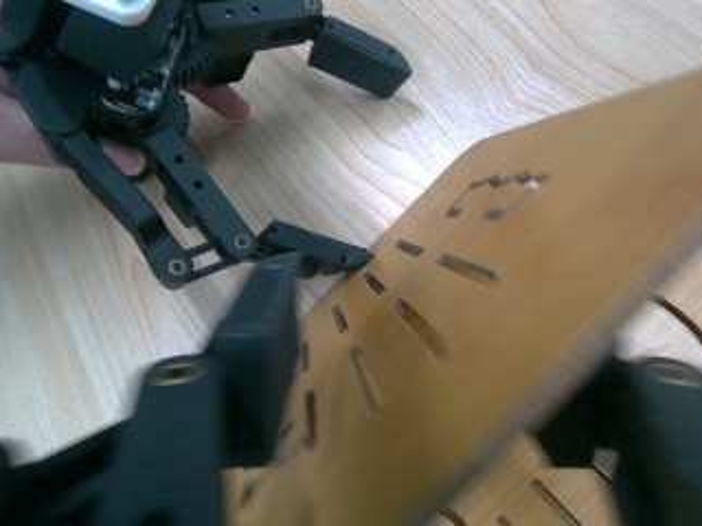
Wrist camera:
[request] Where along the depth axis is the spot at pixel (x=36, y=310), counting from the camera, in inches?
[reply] 9.4 in
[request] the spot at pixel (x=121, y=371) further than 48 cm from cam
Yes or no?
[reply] No
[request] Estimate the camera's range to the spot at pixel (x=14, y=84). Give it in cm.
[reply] 14.2 cm
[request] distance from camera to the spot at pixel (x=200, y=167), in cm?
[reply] 16.1 cm
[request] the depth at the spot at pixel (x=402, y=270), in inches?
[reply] 5.5 in
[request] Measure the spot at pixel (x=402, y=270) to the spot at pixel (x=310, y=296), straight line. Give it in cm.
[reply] 6.5 cm
